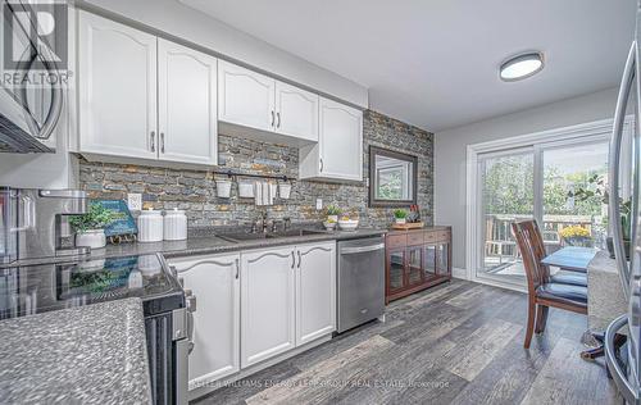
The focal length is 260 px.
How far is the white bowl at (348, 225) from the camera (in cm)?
272.3
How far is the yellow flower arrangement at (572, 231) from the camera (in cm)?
299.1
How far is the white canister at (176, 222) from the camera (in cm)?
181.2
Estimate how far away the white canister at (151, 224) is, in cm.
171.9
